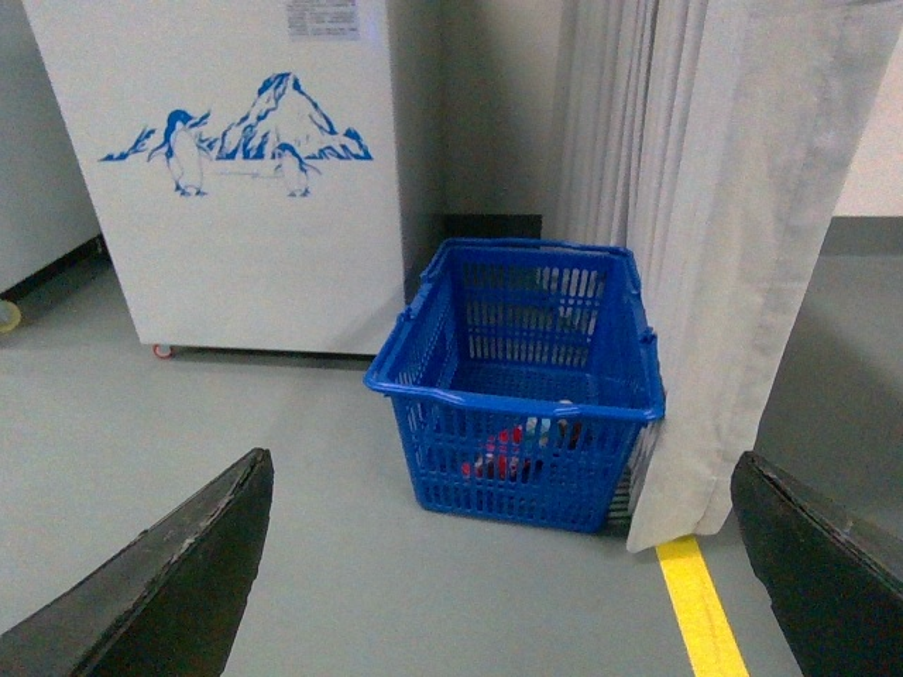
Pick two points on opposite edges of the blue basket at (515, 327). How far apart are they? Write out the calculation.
Actual size ≈ 31.4 cm
Edges: (373, 365), (662, 396)
Apparent size = √((662 − 373)² + (396 − 365)²) = 291 px
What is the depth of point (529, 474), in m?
0.673
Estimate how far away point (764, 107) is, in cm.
41.3
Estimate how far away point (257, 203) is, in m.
0.827
